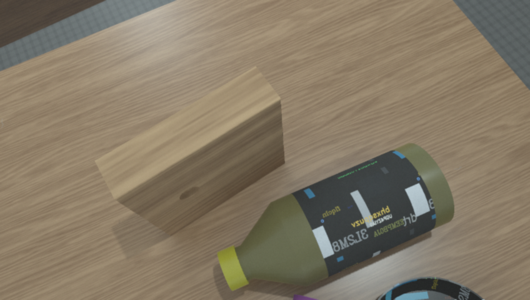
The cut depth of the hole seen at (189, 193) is 5 mm.
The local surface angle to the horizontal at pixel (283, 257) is 39 deg.
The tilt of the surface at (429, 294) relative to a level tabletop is 2 deg.
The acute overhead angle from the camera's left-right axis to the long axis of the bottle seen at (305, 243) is 23 deg.
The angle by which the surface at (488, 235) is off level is 0 deg.
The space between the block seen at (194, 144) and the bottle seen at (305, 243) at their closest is 32 mm.
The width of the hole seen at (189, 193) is 16 mm.
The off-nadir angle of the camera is 23 deg.
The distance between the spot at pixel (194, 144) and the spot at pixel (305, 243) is 99 mm.
